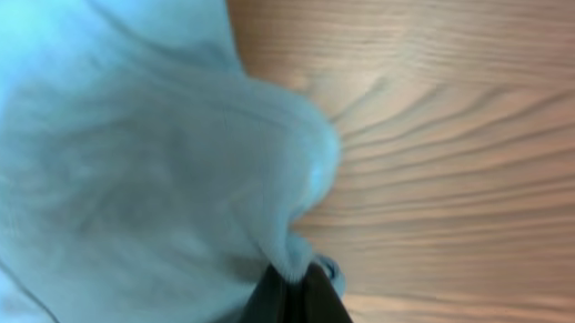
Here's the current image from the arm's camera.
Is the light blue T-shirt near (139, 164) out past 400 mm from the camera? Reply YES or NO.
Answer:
NO
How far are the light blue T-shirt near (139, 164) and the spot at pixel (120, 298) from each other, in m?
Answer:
0.079 m
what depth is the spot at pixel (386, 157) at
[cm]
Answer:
19.6 cm
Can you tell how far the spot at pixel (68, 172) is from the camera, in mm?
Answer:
188 mm
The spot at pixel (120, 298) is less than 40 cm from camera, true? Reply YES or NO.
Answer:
YES
